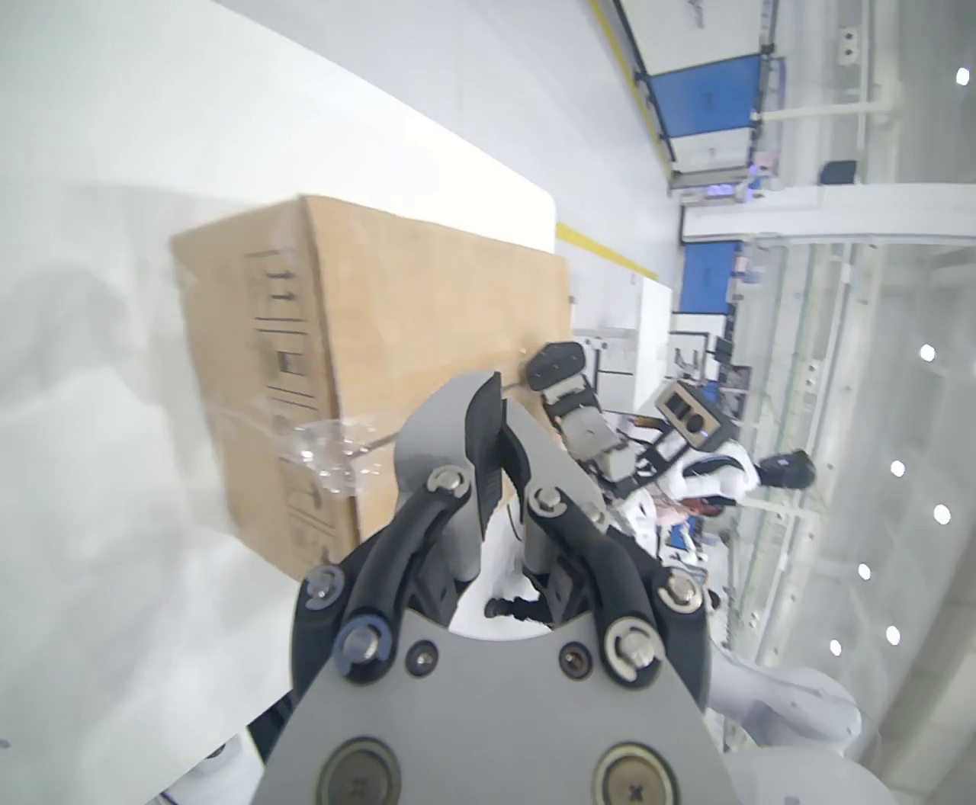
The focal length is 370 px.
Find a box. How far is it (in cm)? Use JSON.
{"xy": [323, 311], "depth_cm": 16.6}
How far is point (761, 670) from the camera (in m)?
0.502
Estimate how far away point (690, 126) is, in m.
3.661
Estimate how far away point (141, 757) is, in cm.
24.6
